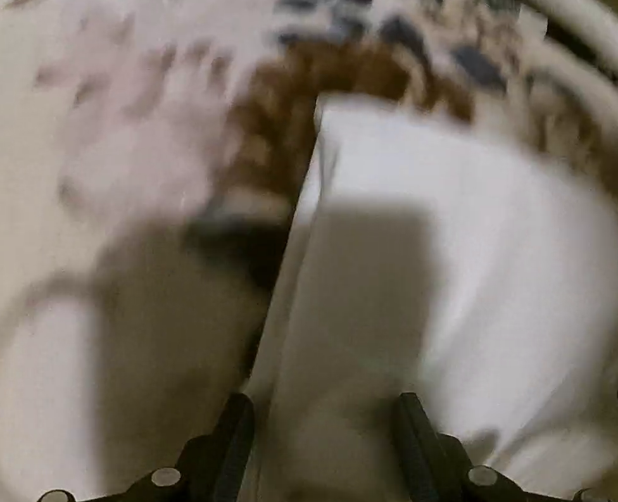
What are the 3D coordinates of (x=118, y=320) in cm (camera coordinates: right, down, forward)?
(-8.6, 2.9, 15.7)

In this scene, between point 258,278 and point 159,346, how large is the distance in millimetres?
55

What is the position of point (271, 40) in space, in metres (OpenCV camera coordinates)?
(-0.025, -0.138, 0.225)

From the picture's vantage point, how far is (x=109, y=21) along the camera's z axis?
20.7cm

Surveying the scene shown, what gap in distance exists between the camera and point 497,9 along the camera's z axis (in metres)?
0.286

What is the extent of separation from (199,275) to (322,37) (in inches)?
6.99

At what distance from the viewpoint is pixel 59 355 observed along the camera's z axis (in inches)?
5.79

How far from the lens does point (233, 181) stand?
0.619 feet

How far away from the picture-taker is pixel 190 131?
0.192 m

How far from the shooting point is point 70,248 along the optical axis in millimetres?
163

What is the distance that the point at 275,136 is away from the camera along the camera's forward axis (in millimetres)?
201

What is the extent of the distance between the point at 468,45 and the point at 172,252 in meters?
0.281

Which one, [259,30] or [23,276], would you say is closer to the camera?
[23,276]

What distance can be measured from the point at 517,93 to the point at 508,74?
0.83 inches

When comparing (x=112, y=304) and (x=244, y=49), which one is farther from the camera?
(x=244, y=49)

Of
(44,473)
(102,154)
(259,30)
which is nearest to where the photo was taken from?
(44,473)

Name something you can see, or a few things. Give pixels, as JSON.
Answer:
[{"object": "white garment", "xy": [477, 264]}]

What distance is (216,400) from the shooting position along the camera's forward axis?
0.155 metres
